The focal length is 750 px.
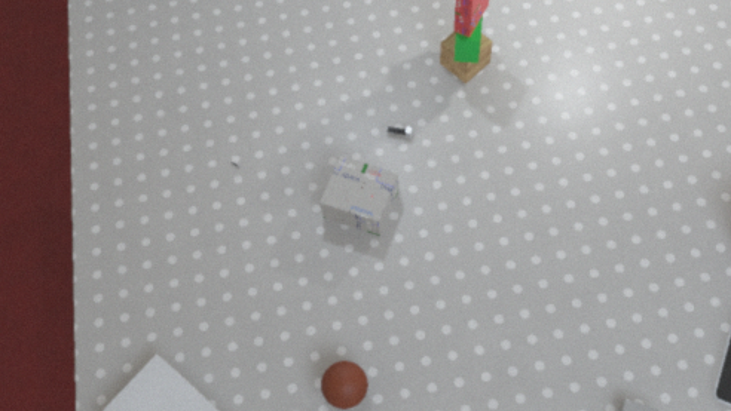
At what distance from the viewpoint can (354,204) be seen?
114.9 centimetres

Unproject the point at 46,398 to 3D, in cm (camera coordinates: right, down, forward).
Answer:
(-86.0, 52.1, 204.9)

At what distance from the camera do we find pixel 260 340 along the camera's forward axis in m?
1.129

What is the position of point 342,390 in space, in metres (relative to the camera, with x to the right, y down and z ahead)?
(-0.031, 0.253, 1.025)

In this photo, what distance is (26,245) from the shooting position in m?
2.249

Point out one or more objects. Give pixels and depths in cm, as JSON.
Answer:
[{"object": "ball", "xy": [343, 385], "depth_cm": 102.6}, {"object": "box", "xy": [360, 195], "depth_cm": 115.4}]

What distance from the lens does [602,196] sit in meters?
1.188

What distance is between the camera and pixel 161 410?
106.2 centimetres

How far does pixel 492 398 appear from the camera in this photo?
3.506 ft

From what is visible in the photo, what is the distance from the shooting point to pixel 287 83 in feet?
4.336

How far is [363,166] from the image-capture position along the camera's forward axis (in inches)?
46.25
